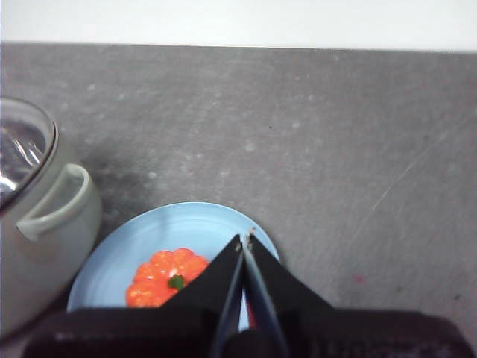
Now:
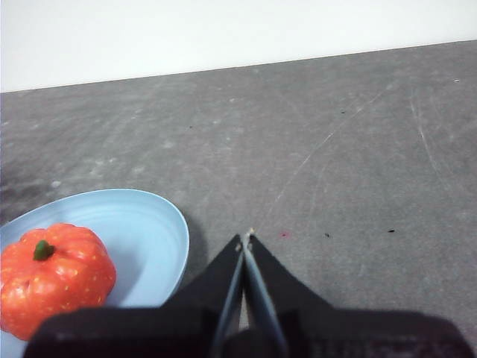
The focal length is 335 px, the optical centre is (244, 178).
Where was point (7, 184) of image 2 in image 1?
[107, 166]
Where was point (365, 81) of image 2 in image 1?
[452, 97]
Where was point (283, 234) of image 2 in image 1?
[359, 279]
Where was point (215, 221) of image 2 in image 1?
[297, 249]
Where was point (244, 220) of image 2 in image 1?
[323, 254]
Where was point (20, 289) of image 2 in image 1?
hidden
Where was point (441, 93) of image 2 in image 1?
out of view
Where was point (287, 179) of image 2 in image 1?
[365, 214]
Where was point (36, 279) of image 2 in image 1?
hidden
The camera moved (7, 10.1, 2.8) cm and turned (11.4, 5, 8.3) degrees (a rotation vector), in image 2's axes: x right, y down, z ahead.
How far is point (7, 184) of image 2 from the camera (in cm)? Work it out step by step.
Same point in image 1: (107, 166)
Lens distortion: small
Without the rotation = (107, 166) rotated by (-11.4, -5, -8.3) degrees = (73, 257)
Disparity in y = 257 - 184 = 73 px
Pixels from centre = 257 - 178 = 79 px
Depth = (focal length * move down - pixels from centre * move ahead) / disparity = (335 * 10.1 - 79 * 2.8) / 73 = (3383.5 - 221.2) / 73 = 3162.3 / 73 = 43.3 cm
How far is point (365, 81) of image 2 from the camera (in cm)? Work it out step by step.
Same point in image 1: (452, 97)
Lens distortion: small
Without the rotation = (452, 97) rotated by (-11.4, -5, -8.3) degrees = (399, 142)
Disparity in y = 142 - 81 = 61 px
Pixels from centre = 142 - 178 = -36 px
Depth = (focal length * move down - pixels from centre * move ahead) / disparity = (335 * 10.1 - (-36) * 2.8) / 61 = (3383.5 - (-100.8)) / 61 = 3484.3 / 61 = 57.1 cm
